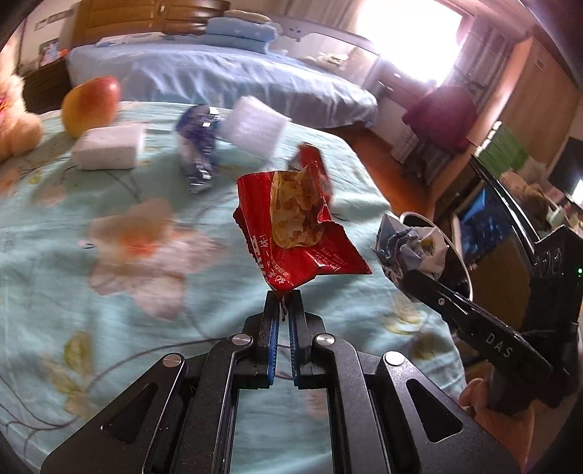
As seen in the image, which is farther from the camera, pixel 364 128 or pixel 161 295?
pixel 364 128

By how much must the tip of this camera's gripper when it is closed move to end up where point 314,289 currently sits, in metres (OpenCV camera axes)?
(0.027, 0.004, 0.040)

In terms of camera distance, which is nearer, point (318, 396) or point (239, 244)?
point (318, 396)

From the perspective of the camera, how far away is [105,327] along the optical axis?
100mm

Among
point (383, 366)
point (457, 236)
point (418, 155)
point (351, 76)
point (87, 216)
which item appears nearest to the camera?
point (383, 366)

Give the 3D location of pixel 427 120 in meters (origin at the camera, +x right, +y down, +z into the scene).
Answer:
(1.371, -1.115, 1.551)

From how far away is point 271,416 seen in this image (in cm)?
10.2

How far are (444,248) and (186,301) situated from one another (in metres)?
0.186

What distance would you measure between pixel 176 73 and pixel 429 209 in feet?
6.049

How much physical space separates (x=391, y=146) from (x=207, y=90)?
2446 millimetres

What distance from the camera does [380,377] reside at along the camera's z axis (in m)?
0.060

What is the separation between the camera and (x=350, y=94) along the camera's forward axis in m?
1.049

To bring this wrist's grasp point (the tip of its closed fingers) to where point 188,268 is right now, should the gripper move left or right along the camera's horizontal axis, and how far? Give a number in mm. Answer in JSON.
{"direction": "left", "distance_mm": 64}

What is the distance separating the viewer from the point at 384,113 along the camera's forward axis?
6.864ft

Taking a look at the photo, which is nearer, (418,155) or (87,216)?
(87,216)

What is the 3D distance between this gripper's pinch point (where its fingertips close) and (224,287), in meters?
0.042

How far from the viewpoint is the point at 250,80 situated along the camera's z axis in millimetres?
490

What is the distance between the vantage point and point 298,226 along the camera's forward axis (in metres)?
0.108

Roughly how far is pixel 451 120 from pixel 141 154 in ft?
7.400

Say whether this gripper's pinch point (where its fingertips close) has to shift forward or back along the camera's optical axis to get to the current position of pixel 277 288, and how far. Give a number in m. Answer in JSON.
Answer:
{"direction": "back", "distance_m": 0.030}

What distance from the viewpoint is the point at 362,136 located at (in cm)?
210.3

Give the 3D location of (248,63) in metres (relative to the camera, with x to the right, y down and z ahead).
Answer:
(-0.092, -0.507, 0.499)

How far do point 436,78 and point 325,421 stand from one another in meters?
2.761

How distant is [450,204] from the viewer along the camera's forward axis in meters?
1.019

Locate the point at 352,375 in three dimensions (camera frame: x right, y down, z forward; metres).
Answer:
(0.022, 0.041, 0.057)

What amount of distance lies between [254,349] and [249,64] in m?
0.696

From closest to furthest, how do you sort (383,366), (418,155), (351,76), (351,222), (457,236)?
1. (383,366)
2. (351,222)
3. (457,236)
4. (351,76)
5. (418,155)
